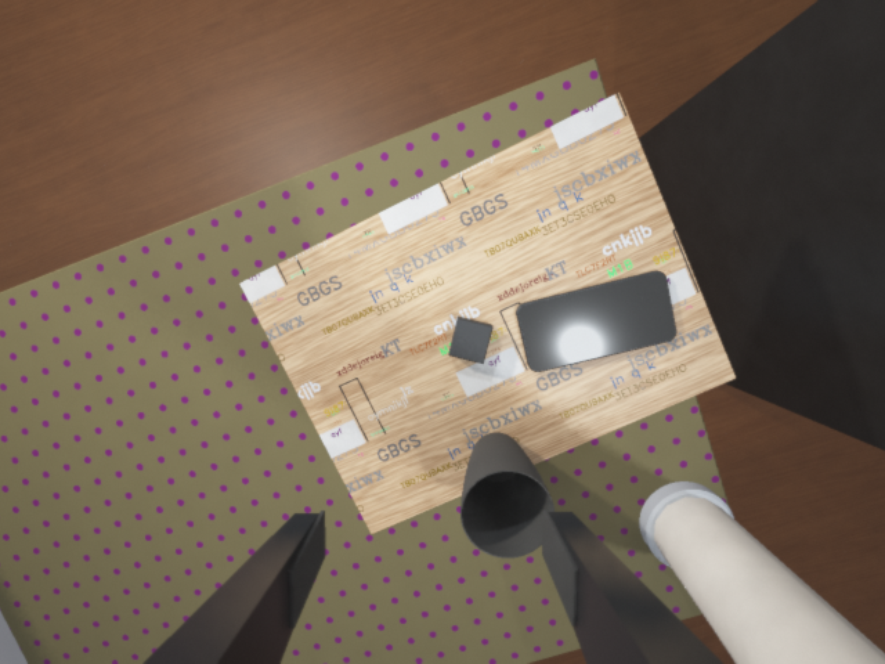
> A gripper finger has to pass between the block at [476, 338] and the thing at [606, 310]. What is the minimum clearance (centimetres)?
2.6
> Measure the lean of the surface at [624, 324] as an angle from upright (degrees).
90
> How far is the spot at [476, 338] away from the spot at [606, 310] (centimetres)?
13.2
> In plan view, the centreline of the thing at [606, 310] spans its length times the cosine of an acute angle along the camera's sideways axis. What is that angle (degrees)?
14
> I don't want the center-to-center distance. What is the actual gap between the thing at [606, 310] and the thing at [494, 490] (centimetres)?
7.2
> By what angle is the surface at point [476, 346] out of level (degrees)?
0
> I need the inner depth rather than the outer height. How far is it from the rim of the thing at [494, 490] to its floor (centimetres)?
10.8
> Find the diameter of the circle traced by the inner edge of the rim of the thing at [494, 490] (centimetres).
7.3
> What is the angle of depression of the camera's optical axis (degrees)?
82
